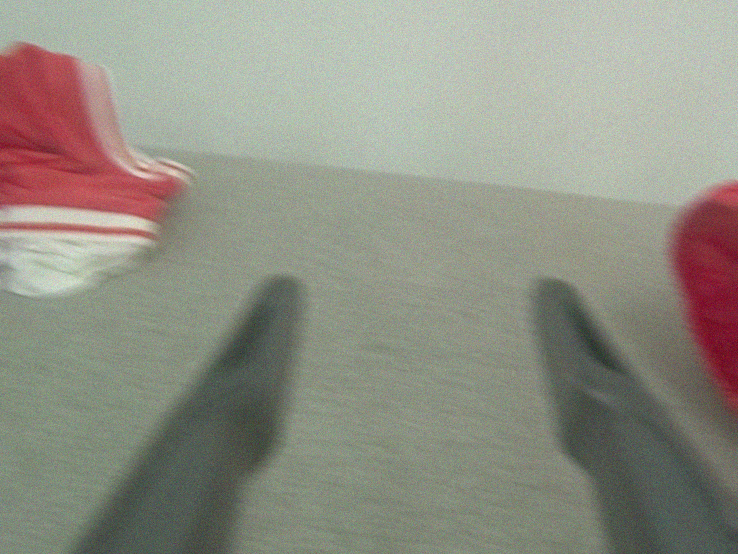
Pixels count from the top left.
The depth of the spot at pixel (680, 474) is 66 mm.
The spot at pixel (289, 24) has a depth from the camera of 594 mm.
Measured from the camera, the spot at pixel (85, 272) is 301 mm away.
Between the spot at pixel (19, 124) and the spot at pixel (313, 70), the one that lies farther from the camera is the spot at pixel (313, 70).
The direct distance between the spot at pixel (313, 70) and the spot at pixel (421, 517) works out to 518 mm.
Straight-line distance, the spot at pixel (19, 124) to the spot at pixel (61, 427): 196 mm.
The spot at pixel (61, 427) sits 226 mm from the camera.
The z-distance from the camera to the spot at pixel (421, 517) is 207 mm.
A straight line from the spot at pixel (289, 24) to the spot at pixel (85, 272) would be 395 mm long.
